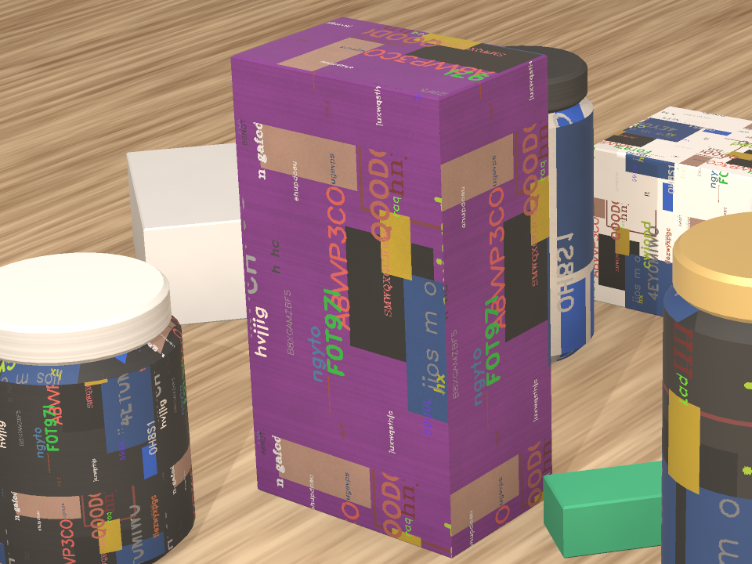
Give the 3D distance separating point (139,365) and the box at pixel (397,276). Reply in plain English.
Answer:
Roughly 9.6cm in a straight line.
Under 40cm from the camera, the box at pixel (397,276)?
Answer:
no
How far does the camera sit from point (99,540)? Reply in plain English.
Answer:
That's 84.0cm.
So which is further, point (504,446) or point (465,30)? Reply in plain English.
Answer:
Point (465,30) lies farther out.
